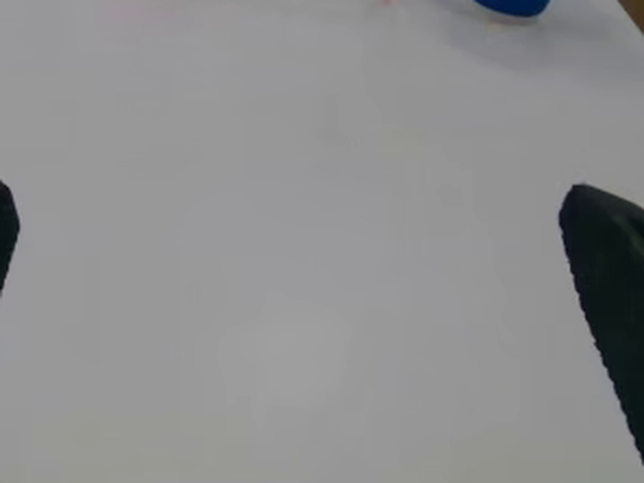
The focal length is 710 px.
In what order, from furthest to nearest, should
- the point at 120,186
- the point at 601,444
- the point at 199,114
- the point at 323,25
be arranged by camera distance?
the point at 323,25 → the point at 199,114 → the point at 120,186 → the point at 601,444

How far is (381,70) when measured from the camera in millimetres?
440

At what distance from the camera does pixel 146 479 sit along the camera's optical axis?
0.223 metres

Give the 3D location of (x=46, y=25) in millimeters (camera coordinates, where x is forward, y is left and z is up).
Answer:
(404, 164, 130)

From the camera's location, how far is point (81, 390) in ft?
0.785

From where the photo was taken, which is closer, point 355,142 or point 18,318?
point 18,318

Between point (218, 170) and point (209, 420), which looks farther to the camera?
point (218, 170)

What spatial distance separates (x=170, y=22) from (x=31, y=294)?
9.17 inches

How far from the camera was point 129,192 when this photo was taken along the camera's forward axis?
1.040 feet

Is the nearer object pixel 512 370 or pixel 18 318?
pixel 18 318

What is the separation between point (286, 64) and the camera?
1.388ft

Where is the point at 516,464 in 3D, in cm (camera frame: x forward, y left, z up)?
(26.0, -6.8, -7.9)

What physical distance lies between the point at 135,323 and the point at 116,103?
14.8 cm

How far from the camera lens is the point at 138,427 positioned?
0.235 meters

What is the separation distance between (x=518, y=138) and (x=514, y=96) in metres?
0.046

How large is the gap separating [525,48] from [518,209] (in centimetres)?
17.8

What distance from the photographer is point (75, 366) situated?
246mm

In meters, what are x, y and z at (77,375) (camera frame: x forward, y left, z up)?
(0.243, 0.087, -0.048)

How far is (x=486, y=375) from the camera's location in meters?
0.286

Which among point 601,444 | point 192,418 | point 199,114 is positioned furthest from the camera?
point 199,114

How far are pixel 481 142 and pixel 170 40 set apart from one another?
19.1 centimetres

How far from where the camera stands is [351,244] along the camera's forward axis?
32.3 cm
